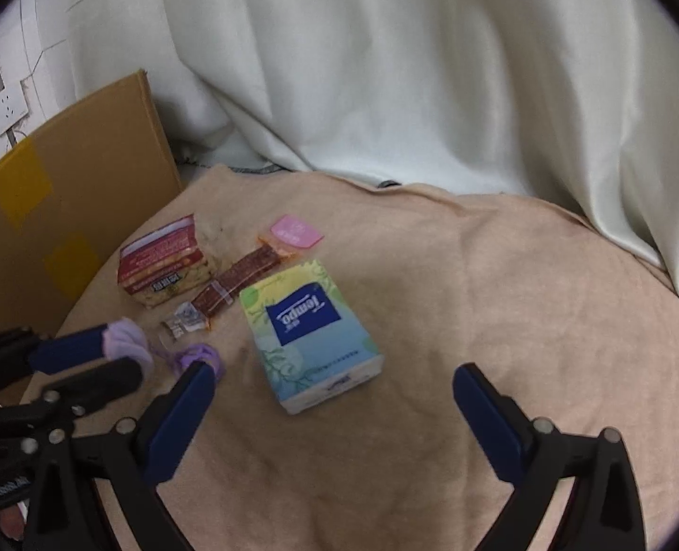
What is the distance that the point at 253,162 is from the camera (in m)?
0.32

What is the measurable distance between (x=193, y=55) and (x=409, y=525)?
0.38 metres

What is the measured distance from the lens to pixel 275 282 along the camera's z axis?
15.5cm

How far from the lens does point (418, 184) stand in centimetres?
24.0

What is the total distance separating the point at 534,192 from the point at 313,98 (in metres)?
0.23

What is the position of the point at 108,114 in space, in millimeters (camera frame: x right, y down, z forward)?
(-206, -147, 168)

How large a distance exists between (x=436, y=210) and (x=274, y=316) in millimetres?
161

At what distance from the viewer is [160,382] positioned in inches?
5.63

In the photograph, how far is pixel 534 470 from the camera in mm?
48

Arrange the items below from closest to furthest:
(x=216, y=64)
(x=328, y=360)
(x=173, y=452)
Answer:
(x=173, y=452)
(x=328, y=360)
(x=216, y=64)

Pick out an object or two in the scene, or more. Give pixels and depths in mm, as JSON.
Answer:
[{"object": "tissue pack", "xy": [309, 332], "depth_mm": 132}]

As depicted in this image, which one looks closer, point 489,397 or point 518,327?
point 489,397

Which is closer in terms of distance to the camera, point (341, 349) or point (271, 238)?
point (341, 349)

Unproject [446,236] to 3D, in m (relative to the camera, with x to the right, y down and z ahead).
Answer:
(0.080, -0.029, 0.206)

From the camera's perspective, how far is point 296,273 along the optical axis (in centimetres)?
15.8

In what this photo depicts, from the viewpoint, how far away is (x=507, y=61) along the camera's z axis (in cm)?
14.9

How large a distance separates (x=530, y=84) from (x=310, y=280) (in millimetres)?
221

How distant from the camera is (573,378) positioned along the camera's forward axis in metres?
0.12
